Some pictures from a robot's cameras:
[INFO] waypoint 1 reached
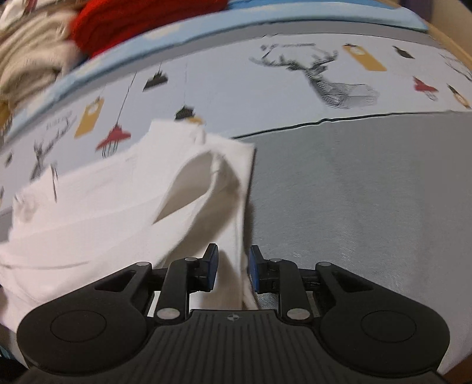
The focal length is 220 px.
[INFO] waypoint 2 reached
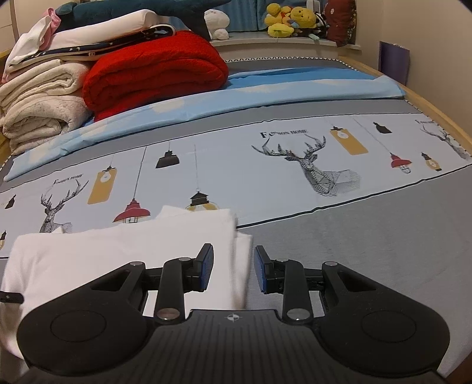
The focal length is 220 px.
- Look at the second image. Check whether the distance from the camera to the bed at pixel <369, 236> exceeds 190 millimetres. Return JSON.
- {"value": true}
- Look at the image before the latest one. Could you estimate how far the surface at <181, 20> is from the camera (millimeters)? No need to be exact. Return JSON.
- {"value_mm": 559}
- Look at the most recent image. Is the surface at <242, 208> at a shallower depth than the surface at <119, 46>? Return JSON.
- {"value": true}
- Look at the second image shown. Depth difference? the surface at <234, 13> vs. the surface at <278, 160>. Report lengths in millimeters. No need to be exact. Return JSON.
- {"value_mm": 882}
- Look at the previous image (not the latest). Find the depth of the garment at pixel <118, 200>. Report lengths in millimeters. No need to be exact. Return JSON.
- {"value_mm": 260}
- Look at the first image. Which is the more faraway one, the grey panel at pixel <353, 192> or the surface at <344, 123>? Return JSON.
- {"value": "surface at <344, 123>"}
